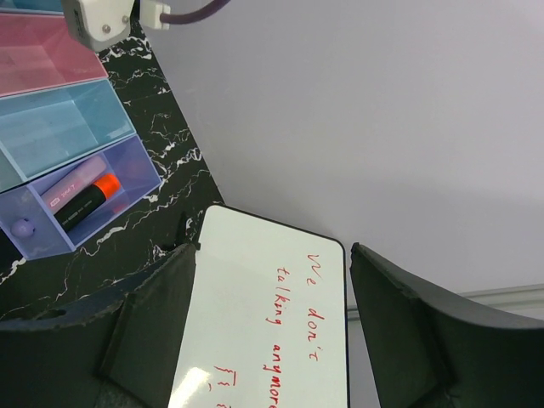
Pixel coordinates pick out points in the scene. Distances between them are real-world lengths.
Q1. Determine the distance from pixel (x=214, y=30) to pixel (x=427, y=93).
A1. about 37.3 cm

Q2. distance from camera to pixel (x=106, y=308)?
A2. about 7.9 cm

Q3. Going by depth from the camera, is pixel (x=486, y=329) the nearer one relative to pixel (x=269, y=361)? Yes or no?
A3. yes

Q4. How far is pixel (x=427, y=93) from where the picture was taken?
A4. about 51.8 cm

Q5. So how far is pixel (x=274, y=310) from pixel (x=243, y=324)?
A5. about 6.0 cm

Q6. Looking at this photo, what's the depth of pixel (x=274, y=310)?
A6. about 56.1 cm

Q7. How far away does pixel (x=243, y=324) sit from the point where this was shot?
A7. about 52.8 cm

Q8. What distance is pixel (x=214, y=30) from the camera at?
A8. about 57.5 cm

